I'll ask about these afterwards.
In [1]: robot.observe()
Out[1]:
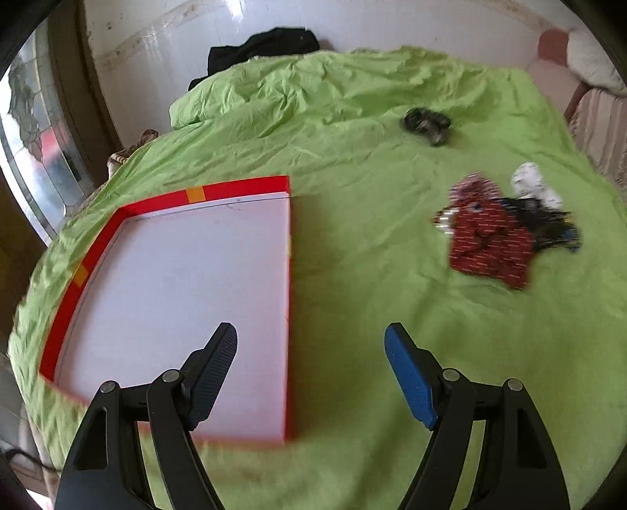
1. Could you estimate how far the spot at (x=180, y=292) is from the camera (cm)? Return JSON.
{"value_cm": 18.7}
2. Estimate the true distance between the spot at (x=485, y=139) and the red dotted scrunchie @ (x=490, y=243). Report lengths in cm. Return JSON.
{"value_cm": 39.1}
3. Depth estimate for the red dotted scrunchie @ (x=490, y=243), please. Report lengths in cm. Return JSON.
{"value_cm": 16.5}
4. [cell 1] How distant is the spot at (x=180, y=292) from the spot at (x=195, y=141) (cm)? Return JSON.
{"value_cm": 38.4}
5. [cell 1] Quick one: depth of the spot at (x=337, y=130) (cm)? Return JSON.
{"value_cm": 41.2}
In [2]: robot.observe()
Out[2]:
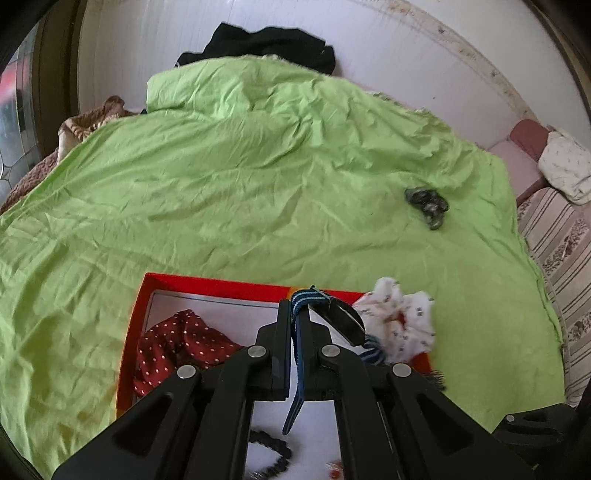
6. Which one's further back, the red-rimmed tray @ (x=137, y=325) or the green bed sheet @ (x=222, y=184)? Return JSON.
{"value": "green bed sheet"}
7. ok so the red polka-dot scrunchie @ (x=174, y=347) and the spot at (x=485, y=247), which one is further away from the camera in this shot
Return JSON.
{"value": "spot at (x=485, y=247)"}
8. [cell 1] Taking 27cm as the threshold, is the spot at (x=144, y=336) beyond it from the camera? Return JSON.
{"value": false}
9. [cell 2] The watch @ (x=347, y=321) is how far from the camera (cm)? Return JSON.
{"value_cm": 11.5}
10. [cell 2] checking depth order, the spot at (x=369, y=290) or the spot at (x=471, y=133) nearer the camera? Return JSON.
{"value": "spot at (x=369, y=290)"}
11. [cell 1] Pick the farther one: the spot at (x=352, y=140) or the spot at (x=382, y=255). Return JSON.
{"value": "spot at (x=352, y=140)"}
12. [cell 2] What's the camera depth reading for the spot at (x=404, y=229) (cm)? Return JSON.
{"value_cm": 35.8}
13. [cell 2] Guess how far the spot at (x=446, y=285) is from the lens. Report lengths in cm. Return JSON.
{"value_cm": 29.9}
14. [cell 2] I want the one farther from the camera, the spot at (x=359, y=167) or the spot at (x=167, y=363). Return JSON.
{"value": "spot at (x=359, y=167)"}
